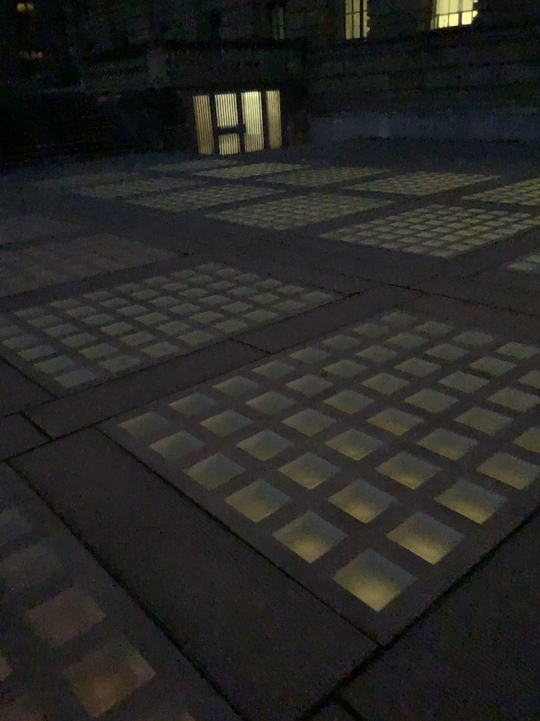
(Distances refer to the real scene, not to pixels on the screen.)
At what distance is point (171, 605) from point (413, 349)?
82.7 inches

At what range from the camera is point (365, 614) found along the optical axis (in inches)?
65.6

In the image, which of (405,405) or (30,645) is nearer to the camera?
(30,645)

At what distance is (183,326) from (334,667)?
2.67m

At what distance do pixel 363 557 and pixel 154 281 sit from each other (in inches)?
134

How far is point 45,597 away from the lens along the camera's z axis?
1.80 metres

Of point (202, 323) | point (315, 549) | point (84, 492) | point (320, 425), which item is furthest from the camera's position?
point (202, 323)

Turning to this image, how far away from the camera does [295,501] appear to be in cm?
216

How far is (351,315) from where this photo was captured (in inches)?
155

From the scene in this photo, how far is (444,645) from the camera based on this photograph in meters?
1.56

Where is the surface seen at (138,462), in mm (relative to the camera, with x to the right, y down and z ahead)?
(-533, 444, 2439)

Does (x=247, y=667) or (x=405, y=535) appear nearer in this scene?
(x=247, y=667)

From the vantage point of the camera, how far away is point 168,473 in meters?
2.35

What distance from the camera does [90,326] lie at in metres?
3.97

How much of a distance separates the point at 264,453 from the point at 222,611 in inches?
32.7

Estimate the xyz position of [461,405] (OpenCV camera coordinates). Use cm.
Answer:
(88, 24, 272)

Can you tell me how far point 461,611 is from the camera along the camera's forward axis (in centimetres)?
166

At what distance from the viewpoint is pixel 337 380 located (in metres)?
3.06

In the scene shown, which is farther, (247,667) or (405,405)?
(405,405)

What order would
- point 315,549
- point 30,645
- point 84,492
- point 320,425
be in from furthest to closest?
point 320,425
point 84,492
point 315,549
point 30,645

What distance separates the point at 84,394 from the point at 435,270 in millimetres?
2922

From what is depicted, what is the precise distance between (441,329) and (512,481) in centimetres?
156

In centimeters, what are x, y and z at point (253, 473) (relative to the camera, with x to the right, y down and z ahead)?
(-6, 47, 233)
